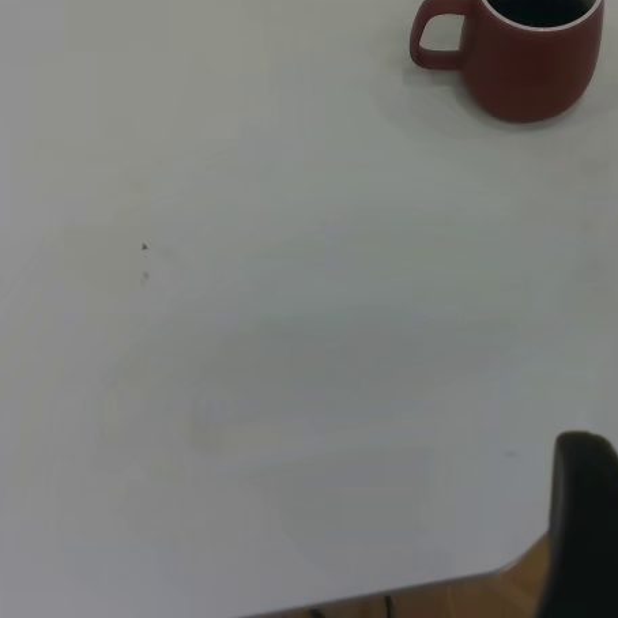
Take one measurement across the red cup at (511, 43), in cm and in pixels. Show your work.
Physical span ≈ 12.3 cm
Opposite edges: (410, 43), (599, 43)
Apparent span = 599 − 410 = 189 px
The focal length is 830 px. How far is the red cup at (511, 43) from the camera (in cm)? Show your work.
Depth = focal length × physical span / apparent span = 830 × 12.3 / 189 = 54.0 cm
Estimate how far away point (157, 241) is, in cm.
52.9
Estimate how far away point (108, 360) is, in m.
0.495
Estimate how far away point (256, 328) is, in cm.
50.4
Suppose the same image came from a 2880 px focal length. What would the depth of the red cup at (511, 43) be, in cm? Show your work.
Depth = focal length × physical span / apparent span = 2880 × 12.3 / 189 = 187.4 cm
